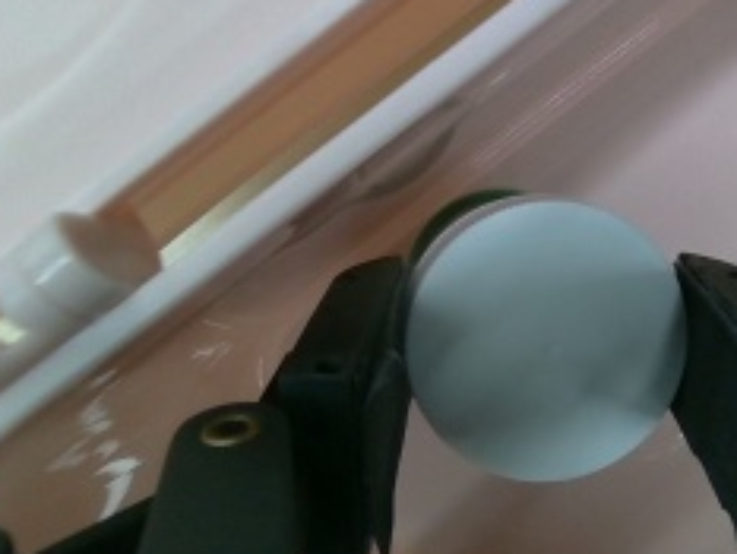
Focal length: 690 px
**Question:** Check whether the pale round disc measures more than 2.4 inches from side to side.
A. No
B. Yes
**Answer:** A

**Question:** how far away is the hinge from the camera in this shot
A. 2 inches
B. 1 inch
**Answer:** A

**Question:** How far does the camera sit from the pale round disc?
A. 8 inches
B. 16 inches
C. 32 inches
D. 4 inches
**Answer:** D

